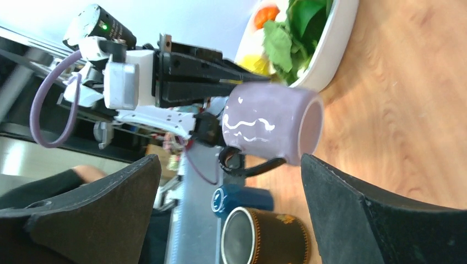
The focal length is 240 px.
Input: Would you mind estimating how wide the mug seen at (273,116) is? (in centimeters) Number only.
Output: 11.2
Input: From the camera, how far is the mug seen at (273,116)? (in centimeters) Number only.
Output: 23.2
